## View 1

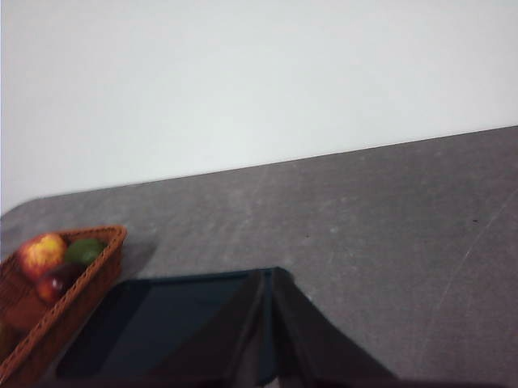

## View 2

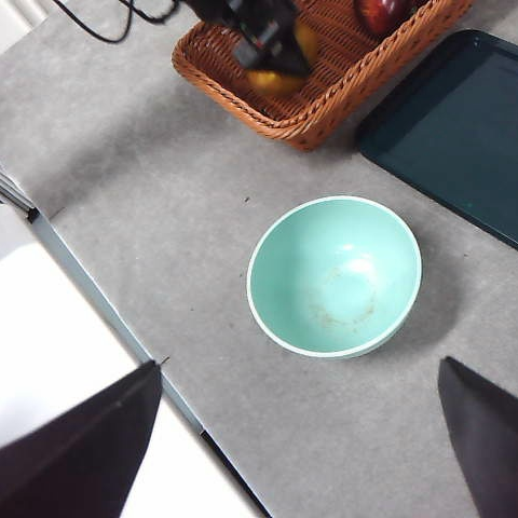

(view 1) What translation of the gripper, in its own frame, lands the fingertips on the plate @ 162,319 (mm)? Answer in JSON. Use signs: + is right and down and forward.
{"right_mm": -129, "down_mm": 242, "forward_mm": 265}

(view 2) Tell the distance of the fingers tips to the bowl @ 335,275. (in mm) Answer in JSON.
{"answer_mm": 264}

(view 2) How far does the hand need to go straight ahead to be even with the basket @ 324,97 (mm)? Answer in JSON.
{"answer_mm": 308}

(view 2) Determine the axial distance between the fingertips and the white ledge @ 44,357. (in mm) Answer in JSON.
{"answer_mm": 262}

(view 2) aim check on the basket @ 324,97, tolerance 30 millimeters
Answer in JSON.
{"answer": false}

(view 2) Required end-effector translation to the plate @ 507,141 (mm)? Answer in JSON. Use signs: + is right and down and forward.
{"right_mm": 168, "down_mm": -16, "forward_mm": 298}

